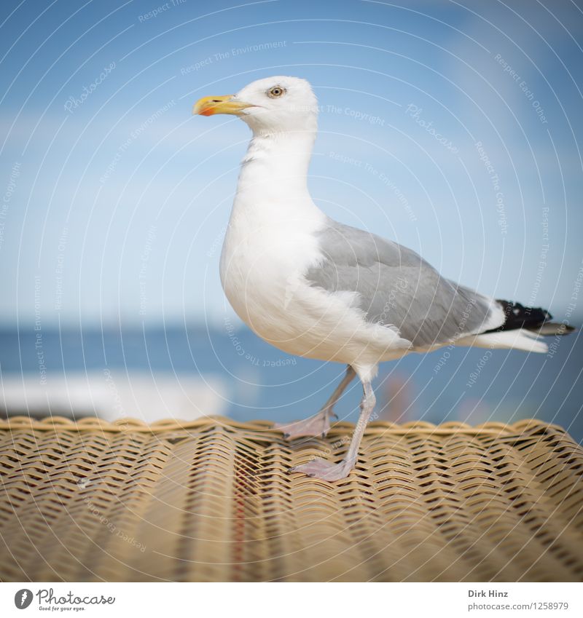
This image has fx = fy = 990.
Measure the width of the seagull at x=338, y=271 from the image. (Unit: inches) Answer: Roughly 6 inches.
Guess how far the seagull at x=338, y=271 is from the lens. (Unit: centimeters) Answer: Roughly 96 centimeters.
